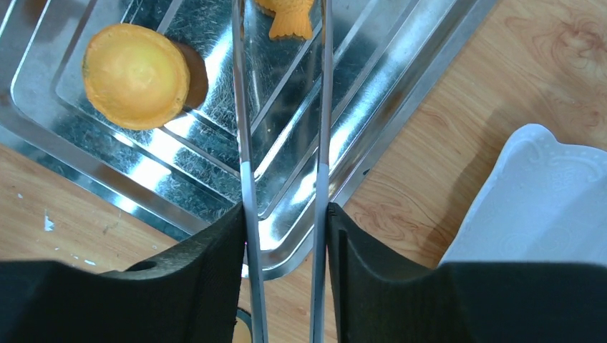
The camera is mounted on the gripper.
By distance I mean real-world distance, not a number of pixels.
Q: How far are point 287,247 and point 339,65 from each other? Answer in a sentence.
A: distance from point 287,247 to point 339,65 is roughly 14.2 centimetres
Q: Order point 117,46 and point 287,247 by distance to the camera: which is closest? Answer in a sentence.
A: The nearer to the camera, of point 117,46 and point 287,247, is point 117,46.
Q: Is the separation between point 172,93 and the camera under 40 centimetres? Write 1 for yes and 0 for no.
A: 1
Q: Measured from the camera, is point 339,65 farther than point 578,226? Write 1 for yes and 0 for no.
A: 0
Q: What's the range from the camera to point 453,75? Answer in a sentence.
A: From the lens, point 453,75 is about 22.0 centimetres away.
